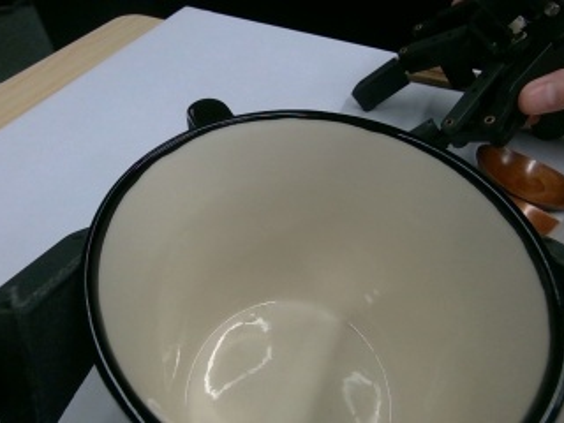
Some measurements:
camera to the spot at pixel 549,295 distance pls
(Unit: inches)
It's about 2.8 in away.
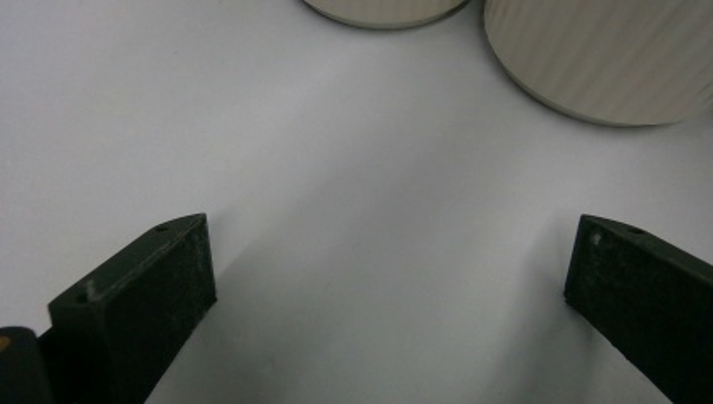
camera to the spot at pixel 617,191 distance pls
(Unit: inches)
It's about 4.3 in away.
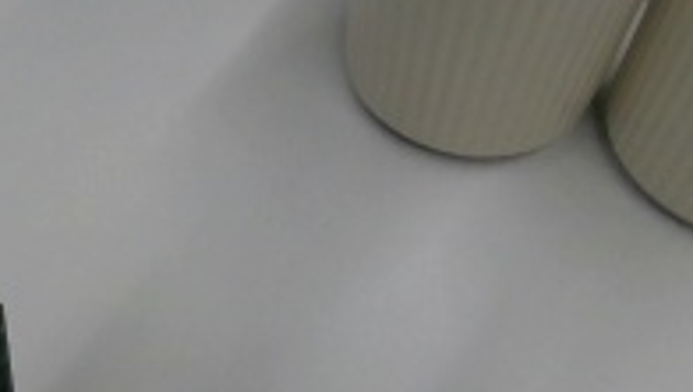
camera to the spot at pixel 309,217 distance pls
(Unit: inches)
It's about 9.4 in away.
